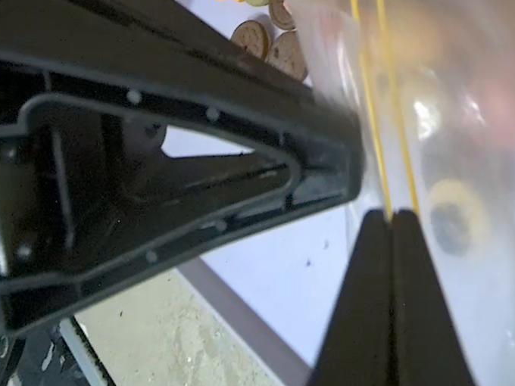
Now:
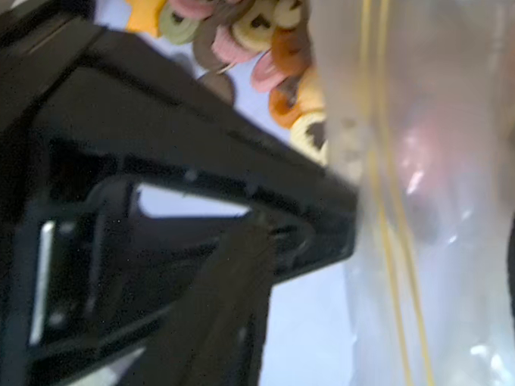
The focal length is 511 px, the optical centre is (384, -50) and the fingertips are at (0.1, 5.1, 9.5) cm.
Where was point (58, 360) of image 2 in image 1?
[39, 294]
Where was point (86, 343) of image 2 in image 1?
[64, 278]
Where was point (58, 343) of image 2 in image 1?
[32, 276]
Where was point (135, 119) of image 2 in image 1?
[73, 36]
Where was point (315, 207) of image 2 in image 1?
[297, 136]
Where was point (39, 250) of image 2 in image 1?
out of view
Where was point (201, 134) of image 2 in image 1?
[155, 52]
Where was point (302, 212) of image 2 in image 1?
[283, 143]
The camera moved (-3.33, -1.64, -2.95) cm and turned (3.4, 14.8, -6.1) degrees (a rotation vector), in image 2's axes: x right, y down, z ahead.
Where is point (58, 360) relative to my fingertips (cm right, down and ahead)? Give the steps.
Same point in image 1: (39, 294)
Lens distortion: small
With the camera's turn undone = (39, 294) rotated by (-3.4, -14.8, 6.1) degrees = (-282, 386)
Disparity in x = -282 - 58 = -340 px
Pixels from centre = -282 - 384 = -666 px
Depth = (focal length × move right - pixels from centre × move ahead) / disparity = (511 × (-3.33) - (-666) × (-2.95)) / (-340) = (-1701.63 - 1964.7) / (-340) = -3666.33 / (-340) = 10.8 cm
Right of the camera ≈ -6.9 cm
Down from the camera ≈ 8.1 cm
From the fingertips = (right, down, depth) - fingertips = (-6.9, 8.1, 10.8) - (0.1, 5.1, 9.5) = (-7.0, 3.0, 1.3) cm
Between the fingers? no
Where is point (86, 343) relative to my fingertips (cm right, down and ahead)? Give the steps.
Same point in image 1: (64, 278)
Lens distortion: small
With the camera's turn undone = (64, 278) rotated by (-3.4, -14.8, 6.1) degrees = (-235, 361)
Disparity in x = -235 - 86 = -321 px
Pixels from centre = -235 - 384 = -619 px
Depth = (focal length × move right - pixels from centre × move ahead) / disparity = (511 × (-3.33) - (-619) × (-2.95)) / (-321) = (-1701.63 - 1826.05) / (-321) = -3527.68 / (-321) = 11.0 cm
Right of the camera ≈ -6.4 cm
Down from the camera ≈ 7.9 cm
From the fingertips = (right, down, depth) - fingertips = (-6.4, 7.9, 11.0) - (0.1, 5.1, 9.5) = (-6.5, 2.8, 1.5) cm
Between the fingers? no
